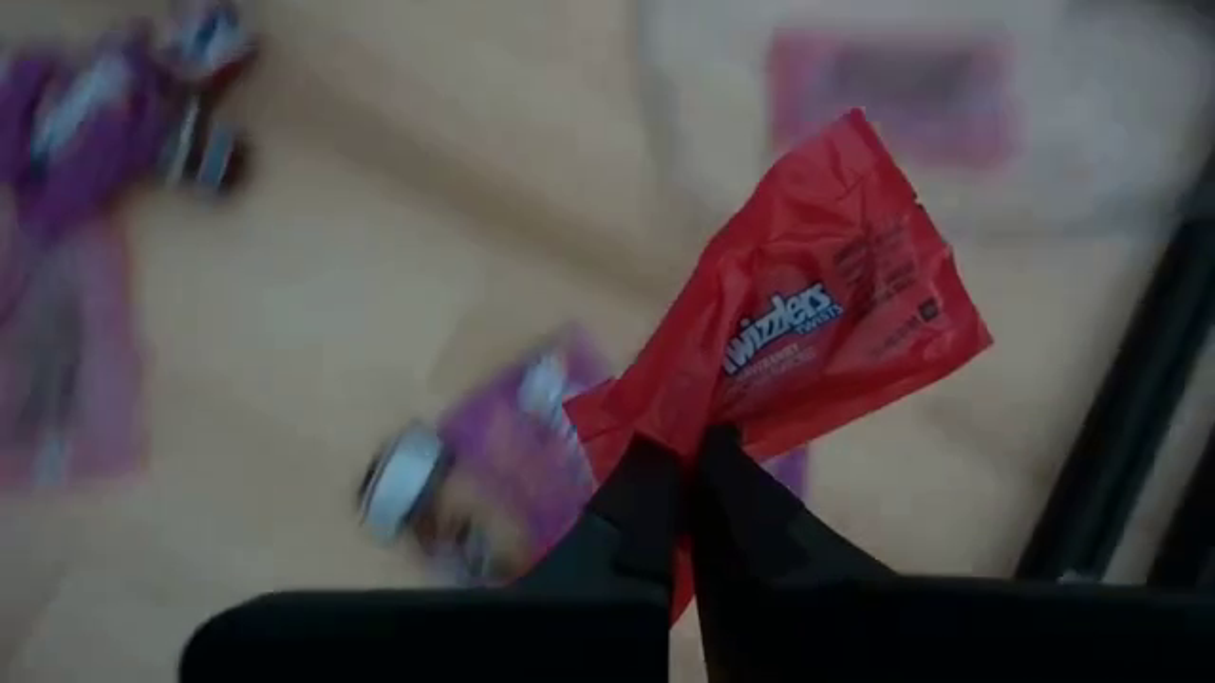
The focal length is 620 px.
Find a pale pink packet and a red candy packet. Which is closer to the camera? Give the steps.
Pale pink packet: pixel (69, 348), depth ≈ 26.5 cm
Red candy packet: pixel (821, 321), depth ≈ 10.1 cm
Comparison: 10.1 < 26.5
Closer to the camera: red candy packet
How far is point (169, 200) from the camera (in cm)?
27.3
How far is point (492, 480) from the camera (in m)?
0.258
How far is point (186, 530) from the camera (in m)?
0.259
